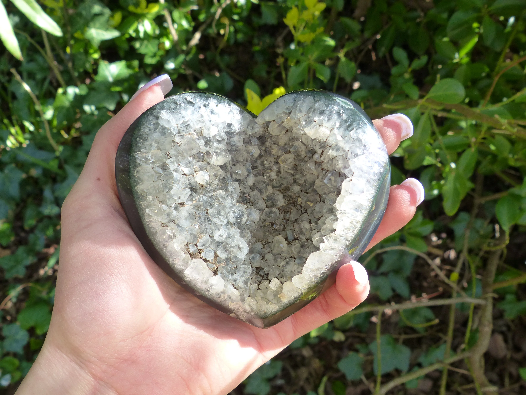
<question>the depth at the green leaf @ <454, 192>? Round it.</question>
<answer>Close to 26 cm.</answer>
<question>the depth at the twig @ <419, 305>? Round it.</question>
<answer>Close to 31 cm.</answer>
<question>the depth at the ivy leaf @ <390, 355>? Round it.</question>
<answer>Close to 33 cm.</answer>
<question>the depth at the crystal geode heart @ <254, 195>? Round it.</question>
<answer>Close to 24 cm.</answer>
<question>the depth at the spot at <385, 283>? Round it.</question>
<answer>Close to 33 cm.</answer>
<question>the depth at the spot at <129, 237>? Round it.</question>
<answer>Close to 23 cm.</answer>
